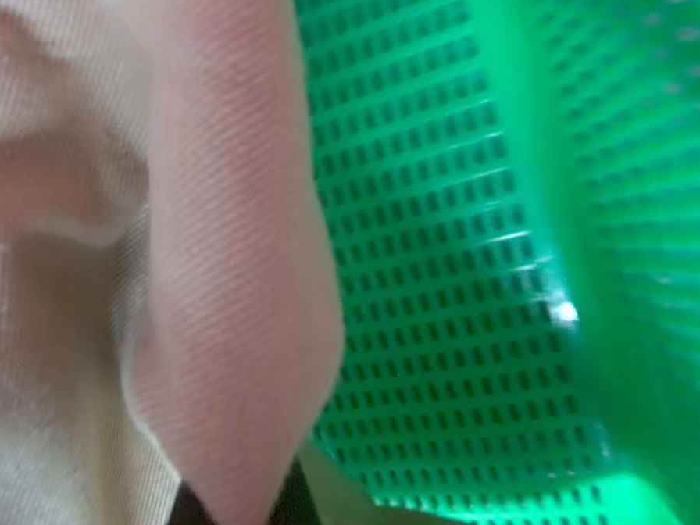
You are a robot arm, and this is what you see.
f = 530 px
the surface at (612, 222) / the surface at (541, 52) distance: 5.5 cm
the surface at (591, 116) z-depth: 17.4 cm
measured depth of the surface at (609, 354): 21.5 cm
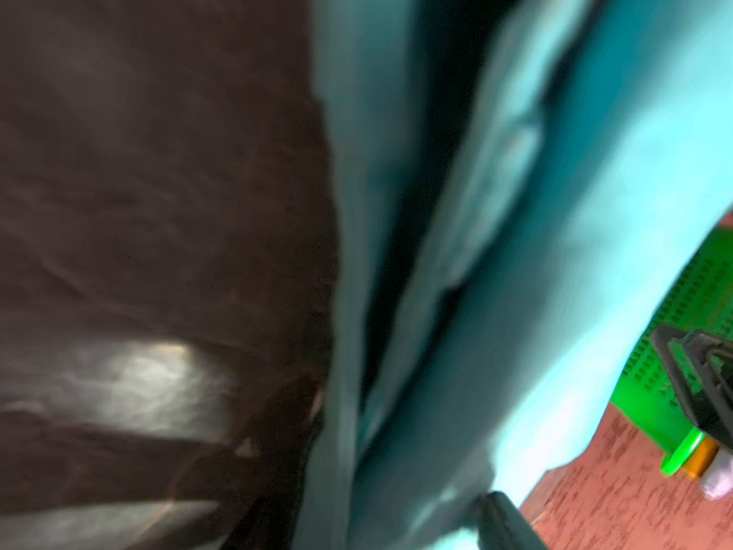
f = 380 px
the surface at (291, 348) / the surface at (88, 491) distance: 4.1 cm
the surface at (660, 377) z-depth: 36.4 cm
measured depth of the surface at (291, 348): 8.2 cm
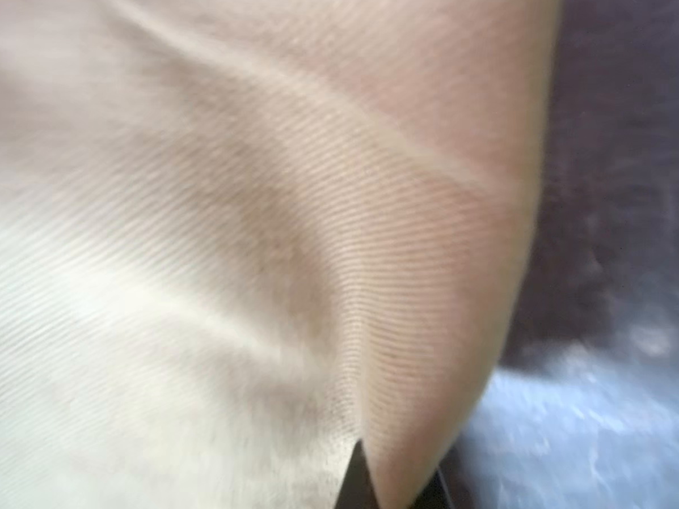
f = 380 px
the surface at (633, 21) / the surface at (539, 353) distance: 7.5 cm
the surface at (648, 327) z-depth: 8.3 cm
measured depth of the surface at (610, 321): 8.7 cm
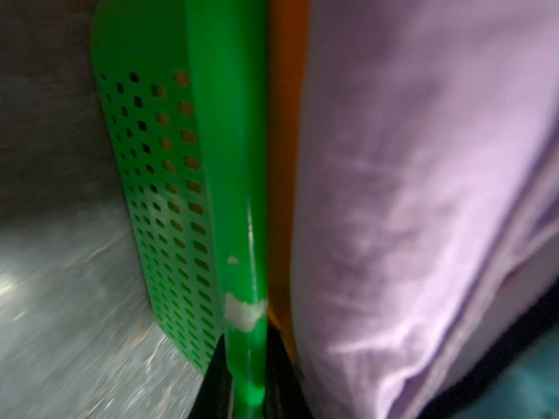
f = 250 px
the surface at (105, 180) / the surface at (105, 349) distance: 9.5 cm
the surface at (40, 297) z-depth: 9.6 cm
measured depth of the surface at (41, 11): 7.6 cm
